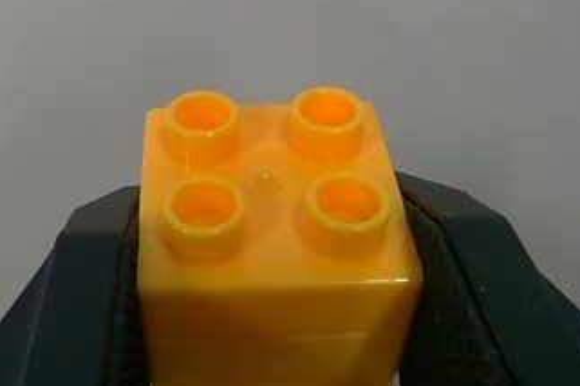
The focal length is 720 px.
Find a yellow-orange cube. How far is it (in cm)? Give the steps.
Position in the image: (277, 276)
Opposite edges: (138, 273), (419, 265)
Size in the image = √((419 − 138)² + (273 − 265)²) = 281 px
Physical size ≈ 3.1 cm
Depth = focal length × physical size / size in the image = 720 × 3.1 / 281 = 7.9 cm
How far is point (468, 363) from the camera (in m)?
0.07
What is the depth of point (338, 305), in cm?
7.7
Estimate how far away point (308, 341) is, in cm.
8.1
